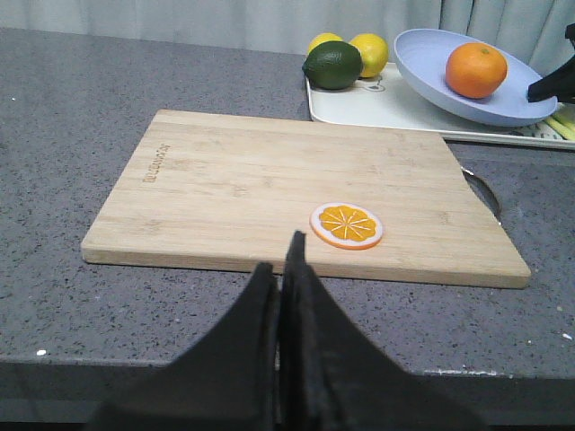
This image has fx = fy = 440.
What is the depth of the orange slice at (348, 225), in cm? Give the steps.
True size ≈ 5.8 cm
Edge pixels: (310, 215), (381, 235)
Size in pixels = sqrt((381 - 310)^2 + (235 - 215)^2) = 74 px
Distance = focal length * true size / size in pixels = 440 * 5.8 / 74 = 34.5 cm
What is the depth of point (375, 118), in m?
0.583
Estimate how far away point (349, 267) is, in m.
0.323
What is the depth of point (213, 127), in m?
0.483
